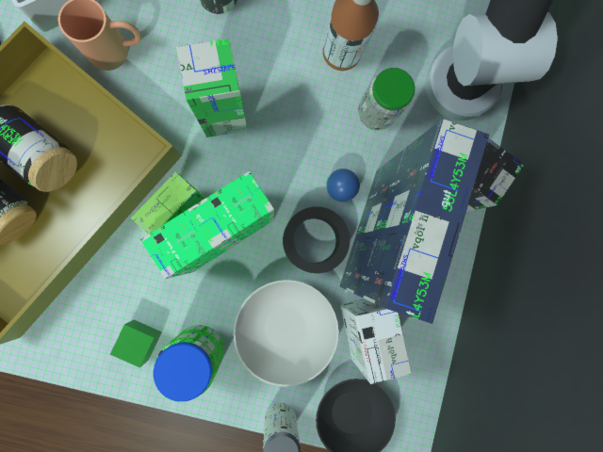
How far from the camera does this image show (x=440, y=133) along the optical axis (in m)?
0.493

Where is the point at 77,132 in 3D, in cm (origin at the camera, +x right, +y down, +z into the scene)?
(-38.0, -15.9, 77.7)

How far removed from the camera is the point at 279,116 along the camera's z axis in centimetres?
80.4

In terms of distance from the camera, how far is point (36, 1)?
712 mm

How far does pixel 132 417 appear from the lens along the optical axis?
1469mm

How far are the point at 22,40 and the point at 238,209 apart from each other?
1.567 feet

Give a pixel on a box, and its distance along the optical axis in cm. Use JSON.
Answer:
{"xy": [212, 87], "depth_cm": 60.2}

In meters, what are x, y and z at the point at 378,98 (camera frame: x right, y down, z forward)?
(0.116, -0.193, 0.692)

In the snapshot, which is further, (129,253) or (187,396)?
(129,253)

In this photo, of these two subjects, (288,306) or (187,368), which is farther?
(288,306)

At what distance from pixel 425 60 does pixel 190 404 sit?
727 mm

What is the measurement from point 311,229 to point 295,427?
1.040 feet

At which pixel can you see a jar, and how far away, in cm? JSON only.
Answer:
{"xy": [188, 363], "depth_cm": 62.4}

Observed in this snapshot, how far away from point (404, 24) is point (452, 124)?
16.61 inches

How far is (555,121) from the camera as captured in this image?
26.22 inches

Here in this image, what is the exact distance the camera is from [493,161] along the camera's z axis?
23.86 inches

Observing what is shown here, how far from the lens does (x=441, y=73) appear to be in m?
0.792

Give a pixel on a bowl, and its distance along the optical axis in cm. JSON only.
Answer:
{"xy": [285, 332], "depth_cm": 77.8}

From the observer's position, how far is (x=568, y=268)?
1.809 feet

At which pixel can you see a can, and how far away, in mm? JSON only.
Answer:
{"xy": [281, 429], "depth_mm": 653}

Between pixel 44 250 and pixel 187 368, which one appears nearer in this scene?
pixel 187 368
